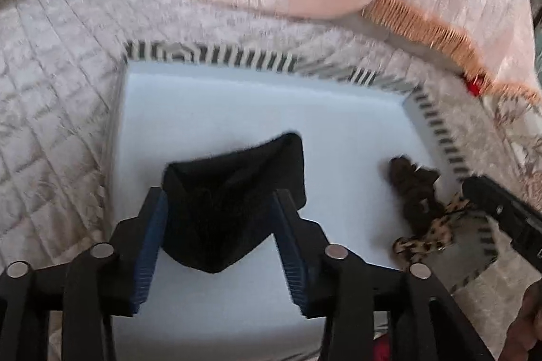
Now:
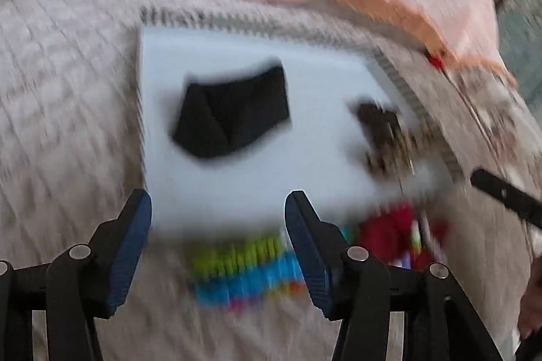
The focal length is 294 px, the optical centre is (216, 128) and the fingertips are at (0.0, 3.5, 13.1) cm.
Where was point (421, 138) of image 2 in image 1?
[457, 210]
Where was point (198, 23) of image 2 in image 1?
[198, 57]
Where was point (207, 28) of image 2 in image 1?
[209, 63]
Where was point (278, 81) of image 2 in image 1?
[292, 156]
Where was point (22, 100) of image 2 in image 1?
out of view
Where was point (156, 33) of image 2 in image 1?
[145, 71]
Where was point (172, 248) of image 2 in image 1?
out of view
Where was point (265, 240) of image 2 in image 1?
out of view
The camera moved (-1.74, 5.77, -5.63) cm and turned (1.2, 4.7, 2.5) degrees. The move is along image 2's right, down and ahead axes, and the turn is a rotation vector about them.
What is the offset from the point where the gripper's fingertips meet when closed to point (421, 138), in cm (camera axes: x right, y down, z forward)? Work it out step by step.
Same point in image 1: (457, 210)
Lens distortion: too large to triangulate
Estimated depth ≈ 26.6 cm
Right of the camera ≈ 22.4 cm
Down from the camera ≈ 1.1 cm
Offset = (right, down, depth) − fingertips = (22.4, 1.1, 26.6) − (0.0, 3.5, 13.1) = (22.4, -2.4, 13.5) cm
Would the fingertips close on that exact spot? no
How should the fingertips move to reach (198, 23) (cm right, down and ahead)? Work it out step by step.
Same point in image 1: (198, 57)
Lens distortion: too large to triangulate
Estimated depth ≈ 29.5 cm
Right of the camera ≈ -1.9 cm
Down from the camera ≈ -11.1 cm
Offset = (right, down, depth) − fingertips = (-1.9, -11.1, 29.5) − (0.0, 3.5, 13.1) = (-1.9, -14.6, 16.4) cm
Would the fingertips close on that exact spot? no
